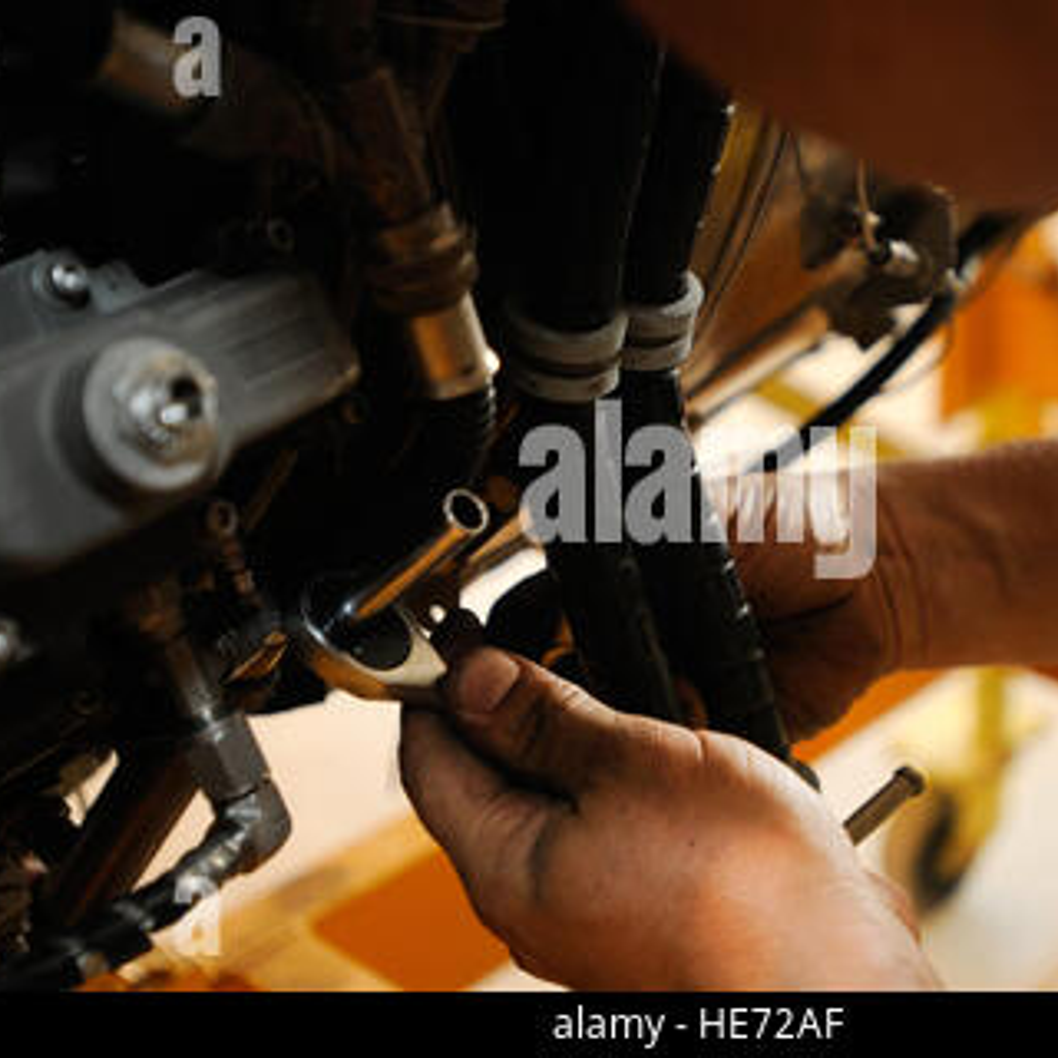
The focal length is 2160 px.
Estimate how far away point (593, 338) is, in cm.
65.2
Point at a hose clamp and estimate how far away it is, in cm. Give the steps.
Pixel: (662, 328)
Opposite edges: (629, 368), (702, 285)
Size in the image = sqrt((702 - 629)^2 + (368 - 285)^2) = 111 px
Actual size: about 3.6 cm
Depth = focal length * actual size / size in the image = 2160 * 3.6 / 111 = 70.1 cm
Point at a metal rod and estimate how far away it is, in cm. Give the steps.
Pixel: (418, 560)
Opposite edges: (338, 623), (484, 504)
Size in the image = sqrt((484 - 338)^2 + (623 - 504)^2) = 188 px
Actual size: about 5.8 cm
Depth = focal length * actual size / size in the image = 2160 * 5.8 / 188 = 66.6 cm
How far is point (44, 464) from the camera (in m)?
0.55
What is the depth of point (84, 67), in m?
0.56
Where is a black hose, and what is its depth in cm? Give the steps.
Pixel: (656, 398)
Opposite edges: (669, 61), (722, 729)
Size in the image = sqrt((722 - 669)^2 + (729 - 61)^2) = 670 px
Actual size: about 23.0 cm
Depth = focal length * actual size / size in the image = 2160 * 23.0 / 670 = 74.1 cm
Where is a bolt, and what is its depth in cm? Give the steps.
Pixel: (166, 411)
Opposite edges: (153, 375), (186, 454)
Size in the image = sqrt((186 - 153)^2 + (454 - 375)^2) = 86 px
Actual size: about 2.2 cm
Depth = focal length * actual size / size in the image = 2160 * 2.2 / 86 = 55.3 cm
